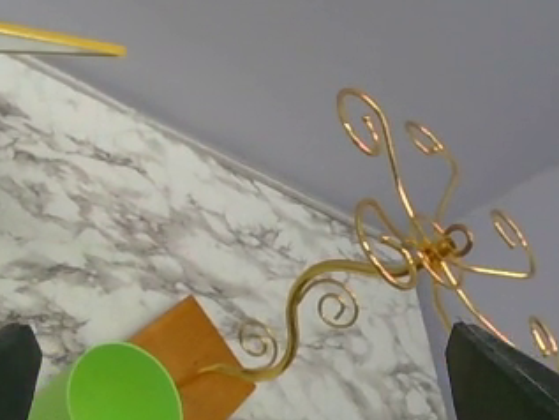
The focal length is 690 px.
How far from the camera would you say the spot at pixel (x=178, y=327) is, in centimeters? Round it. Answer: 68cm or so.
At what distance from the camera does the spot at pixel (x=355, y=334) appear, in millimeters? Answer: I'd say 934mm.
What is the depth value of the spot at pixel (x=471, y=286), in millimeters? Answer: 1088mm.
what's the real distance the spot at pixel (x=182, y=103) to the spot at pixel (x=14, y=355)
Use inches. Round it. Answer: Estimated: 29in.
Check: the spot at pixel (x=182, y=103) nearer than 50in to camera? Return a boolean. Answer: true
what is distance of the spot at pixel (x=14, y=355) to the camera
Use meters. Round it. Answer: That's 0.13m.
